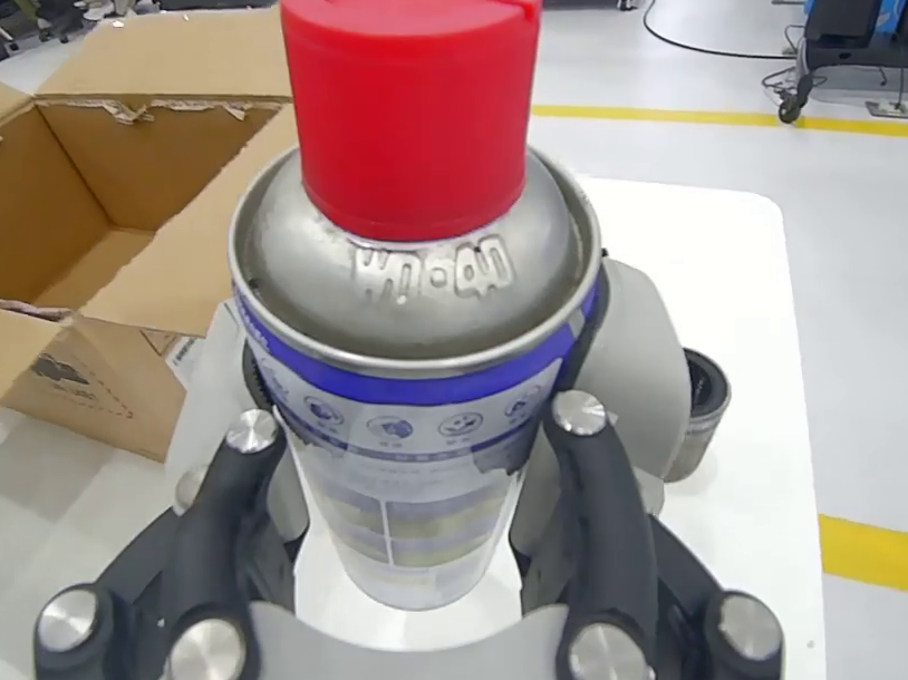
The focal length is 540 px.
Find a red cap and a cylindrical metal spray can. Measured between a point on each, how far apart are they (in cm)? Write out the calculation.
Red cap: pixel (407, 46), depth ≈ 5.6 cm
Cylindrical metal spray can: pixel (417, 266), depth ≈ 7.2 cm
Difference across the image ≈ 2.2 cm
Depth difference = 7.2 - 5.6 = 1.6 cm
Distance = √(difference across the image² + depth difference²) = √(2.2² + 1.6²) = 2.7 cm
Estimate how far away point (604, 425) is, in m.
0.082
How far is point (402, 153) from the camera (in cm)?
6.4
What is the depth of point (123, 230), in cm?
58.7
